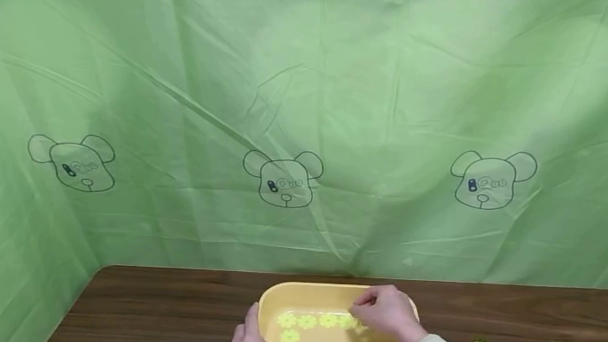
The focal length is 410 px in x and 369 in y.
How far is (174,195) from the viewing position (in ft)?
2.214

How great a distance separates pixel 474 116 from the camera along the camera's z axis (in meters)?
0.552

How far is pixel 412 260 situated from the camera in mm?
724

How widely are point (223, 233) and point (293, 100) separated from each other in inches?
11.48

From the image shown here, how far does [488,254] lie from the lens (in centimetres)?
69.0

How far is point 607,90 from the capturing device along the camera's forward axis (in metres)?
0.529

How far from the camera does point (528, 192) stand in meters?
0.619

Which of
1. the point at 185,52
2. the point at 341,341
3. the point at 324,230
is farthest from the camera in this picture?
the point at 324,230

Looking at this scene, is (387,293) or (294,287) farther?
(294,287)

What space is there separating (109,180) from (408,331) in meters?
0.518

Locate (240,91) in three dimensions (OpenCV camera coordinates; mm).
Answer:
(-84, -116, 571)

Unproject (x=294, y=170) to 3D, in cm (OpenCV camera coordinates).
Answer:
(-1.5, 0.0, 63.6)

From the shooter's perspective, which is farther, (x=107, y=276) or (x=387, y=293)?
(x=107, y=276)

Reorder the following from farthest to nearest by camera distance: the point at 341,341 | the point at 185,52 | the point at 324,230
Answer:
the point at 324,230 > the point at 341,341 > the point at 185,52

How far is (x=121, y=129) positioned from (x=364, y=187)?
1.214 ft

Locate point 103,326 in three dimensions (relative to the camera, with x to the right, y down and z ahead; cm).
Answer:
(-32.9, 28.2, 66.1)

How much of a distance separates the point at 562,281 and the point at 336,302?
16.72 inches

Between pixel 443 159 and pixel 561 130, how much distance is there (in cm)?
15.8

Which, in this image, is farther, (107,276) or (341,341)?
(107,276)

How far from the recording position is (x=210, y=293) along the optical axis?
729 mm

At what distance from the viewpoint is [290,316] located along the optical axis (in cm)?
65.6

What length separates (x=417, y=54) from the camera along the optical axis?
52.1 centimetres

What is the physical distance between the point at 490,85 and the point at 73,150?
1.964ft
